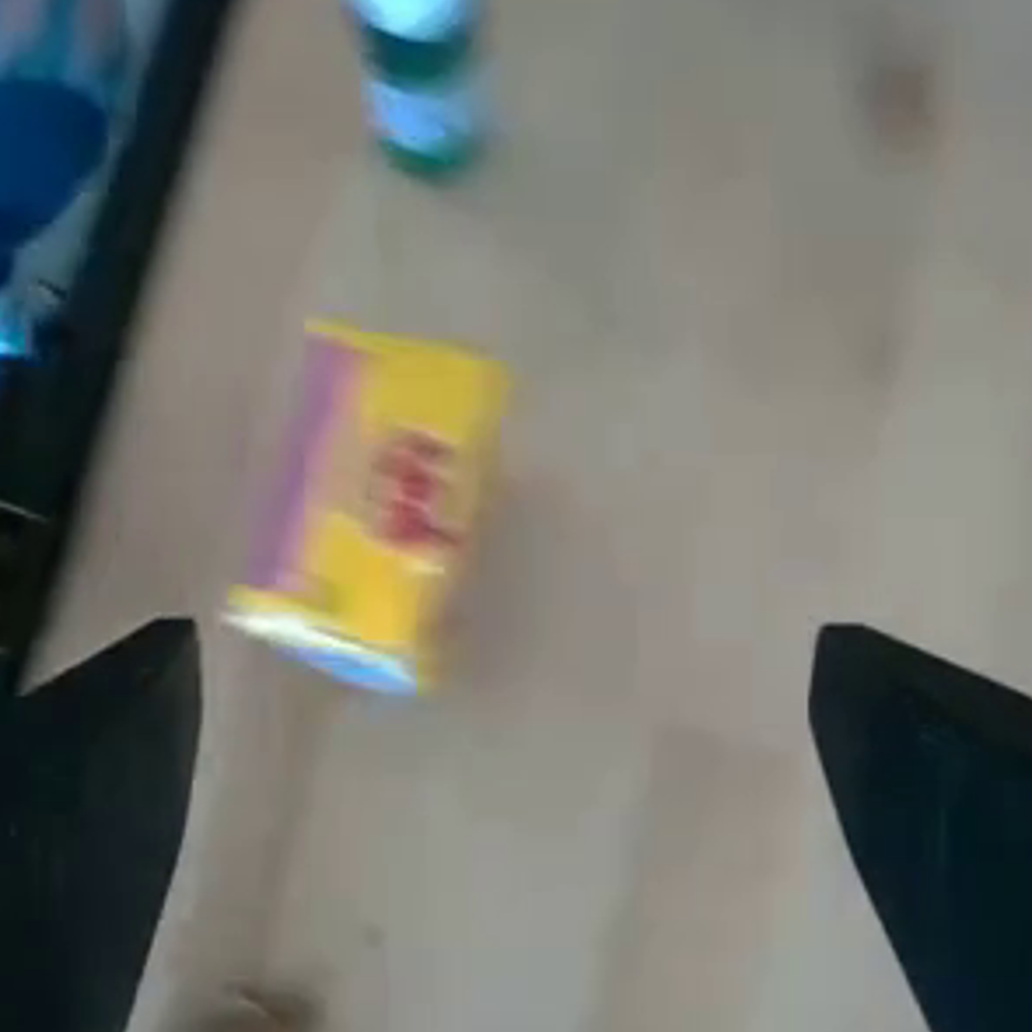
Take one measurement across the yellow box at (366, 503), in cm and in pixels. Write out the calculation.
True size ≈ 4.0 cm
Edge pixels: (282, 480), (471, 533)
Apparent size = √((471 − 282)² + (533 − 480)²) = 196 px
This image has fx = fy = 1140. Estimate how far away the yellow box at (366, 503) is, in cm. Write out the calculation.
Distance from the camera = focal length × true size / apparent size = 1140 × 4.0 / 196 = 23.3 cm
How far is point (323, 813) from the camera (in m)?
0.34
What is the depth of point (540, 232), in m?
0.37
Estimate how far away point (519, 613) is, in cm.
34.8
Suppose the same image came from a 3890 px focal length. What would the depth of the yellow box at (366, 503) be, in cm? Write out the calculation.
Distance from the camera = focal length × true size / apparent size = 3890 × 4.0 / 196 = 79.4 cm
